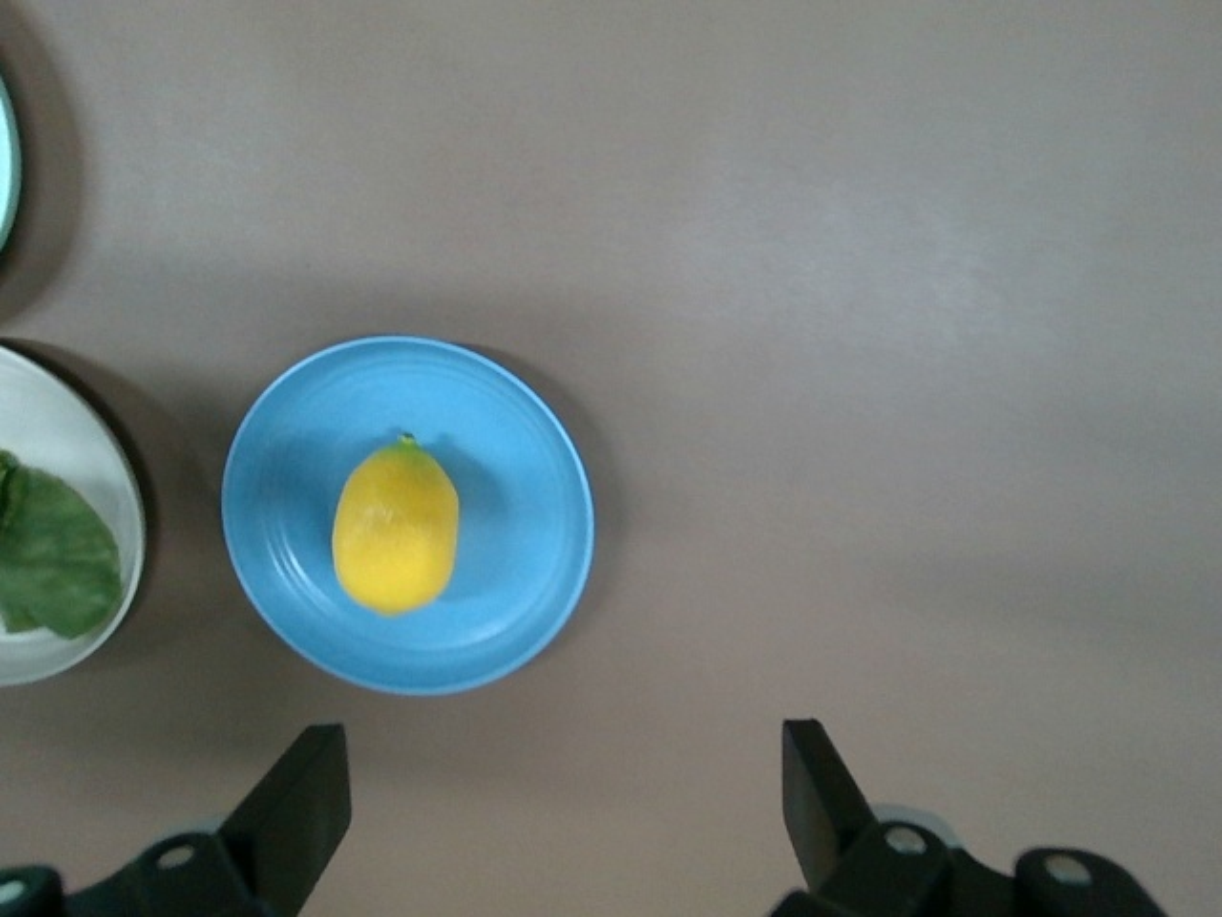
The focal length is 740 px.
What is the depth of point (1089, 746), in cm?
43.7
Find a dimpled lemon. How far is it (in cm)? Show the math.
Position in the image: (396, 516)
Edge pixels: (395, 444), (395, 614)
Apparent size = 614 - 444 = 170 px
Actual size ≈ 8.5 cm
Distance = focal length · actual size / apparent size = 740 · 8.5 / 170 = 37.0 cm
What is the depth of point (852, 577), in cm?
41.8
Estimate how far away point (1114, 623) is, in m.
0.419
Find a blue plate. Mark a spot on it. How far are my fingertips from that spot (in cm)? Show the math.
Where the fingertips would meet: at (567, 730), depth ≈ 16.4 cm
Blue plate: at (371, 390), depth ≈ 39.2 cm
Ahead = object depth - fingertip depth = 39.2 - 16.4 = 22.8 cm
Right of the fingertips ≈ -11.9 cm
Down from the fingertips ≈ -9.7 cm
Distance = √(ahead² + right² + down²) = √(22.8² + (-11.9)² + (-9.7)²) = 27.5 cm
